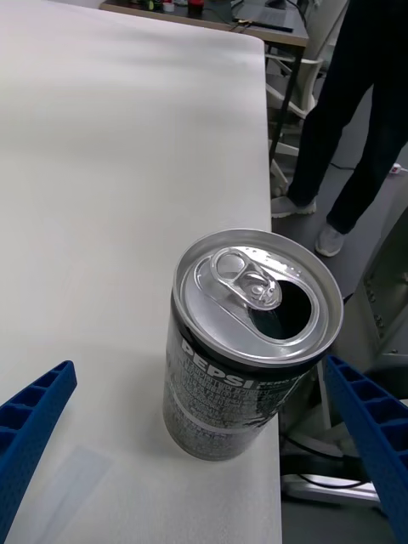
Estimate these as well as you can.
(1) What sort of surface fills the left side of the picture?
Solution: A plain white tabletop
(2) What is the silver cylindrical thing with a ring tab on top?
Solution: It is an opened Pepsi drink can.
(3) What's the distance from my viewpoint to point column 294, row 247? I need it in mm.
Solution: ~117 millimetres.
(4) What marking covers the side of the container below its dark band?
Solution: Rows of small printed text
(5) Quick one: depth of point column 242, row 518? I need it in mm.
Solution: ~146 millimetres.
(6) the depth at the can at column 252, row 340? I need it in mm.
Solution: ~92 millimetres.
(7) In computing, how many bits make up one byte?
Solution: Eight bits
